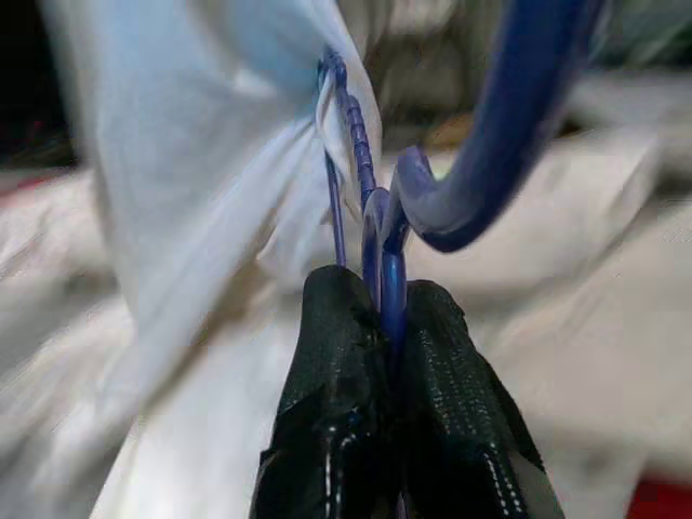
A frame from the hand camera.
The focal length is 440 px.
<question>how far is pixel column 202, row 454 from pixel column 636, row 324 in real life
[A] 243 mm
[B] 408 mm</question>
<answer>A</answer>
<question>Is pixel column 636, row 324 less than 100 mm away from where the picture was taken?
[A] No
[B] Yes</question>
<answer>A</answer>
<question>How far into the scene is pixel column 514, row 304, counting from the camera?
[A] 147 mm
[B] 47 mm
[C] 261 mm
[D] 83 mm</question>
<answer>C</answer>
<question>Kindly provide the distance between pixel column 58, row 417 and pixel column 550, row 316.
[A] 321 mm
[B] 610 mm</question>
<answer>A</answer>
<question>What is the true 3D distance from pixel column 616, row 205 to pixel column 335, row 336?
[A] 287 mm
[B] 74 mm
[C] 146 mm</question>
<answer>A</answer>
